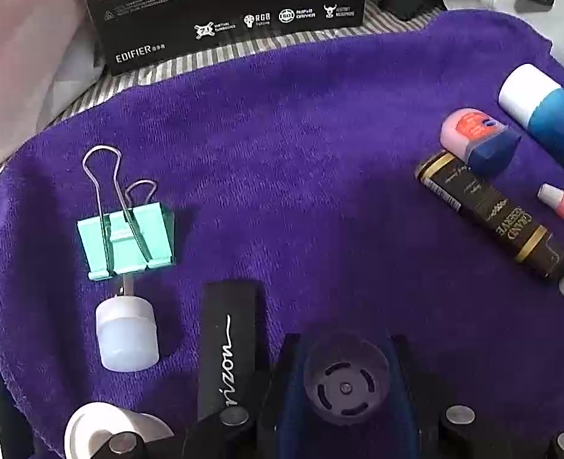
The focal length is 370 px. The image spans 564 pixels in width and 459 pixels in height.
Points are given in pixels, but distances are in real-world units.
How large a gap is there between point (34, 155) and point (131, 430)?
0.150 metres

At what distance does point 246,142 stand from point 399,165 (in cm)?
7.7

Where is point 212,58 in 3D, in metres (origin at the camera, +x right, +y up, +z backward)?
(-0.056, 0.127, -0.255)

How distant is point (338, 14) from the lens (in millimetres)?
260

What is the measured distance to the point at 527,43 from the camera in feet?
0.608

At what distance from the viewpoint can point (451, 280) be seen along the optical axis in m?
0.135

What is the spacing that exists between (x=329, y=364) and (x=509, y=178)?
130 millimetres

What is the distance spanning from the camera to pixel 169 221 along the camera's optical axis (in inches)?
6.01

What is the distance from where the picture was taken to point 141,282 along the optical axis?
147mm

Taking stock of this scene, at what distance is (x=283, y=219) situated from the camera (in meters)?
0.158

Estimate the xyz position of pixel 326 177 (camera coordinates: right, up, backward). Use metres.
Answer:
(0.020, 0.024, -0.170)

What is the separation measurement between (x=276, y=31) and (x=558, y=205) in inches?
9.21

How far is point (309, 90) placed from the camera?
0.628ft

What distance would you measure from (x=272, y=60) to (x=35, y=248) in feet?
0.484

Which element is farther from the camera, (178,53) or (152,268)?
(178,53)

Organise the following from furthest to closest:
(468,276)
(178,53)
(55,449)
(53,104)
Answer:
(178,53) → (53,104) → (468,276) → (55,449)

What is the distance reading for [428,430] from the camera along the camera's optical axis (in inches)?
2.63

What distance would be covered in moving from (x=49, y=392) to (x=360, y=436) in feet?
0.372

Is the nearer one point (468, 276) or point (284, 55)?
point (468, 276)

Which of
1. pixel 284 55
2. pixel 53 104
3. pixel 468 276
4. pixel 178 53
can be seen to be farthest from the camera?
pixel 178 53

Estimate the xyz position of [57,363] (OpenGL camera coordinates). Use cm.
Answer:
(-9.0, -4.9, -11.9)

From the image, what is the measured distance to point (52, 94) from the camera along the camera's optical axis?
220 millimetres

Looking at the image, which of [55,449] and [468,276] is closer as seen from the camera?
[55,449]
